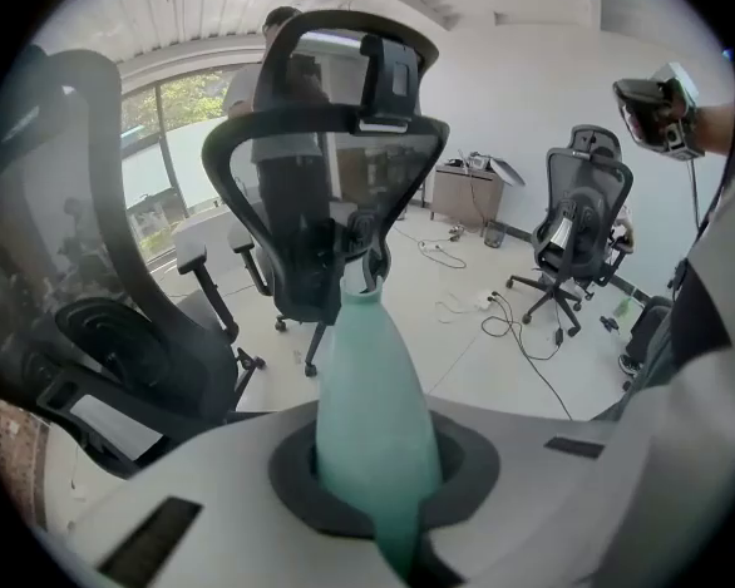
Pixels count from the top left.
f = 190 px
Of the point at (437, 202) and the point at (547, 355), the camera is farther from the point at (437, 202).
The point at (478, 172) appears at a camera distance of 2.34 m.
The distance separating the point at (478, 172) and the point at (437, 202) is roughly 0.95 m.
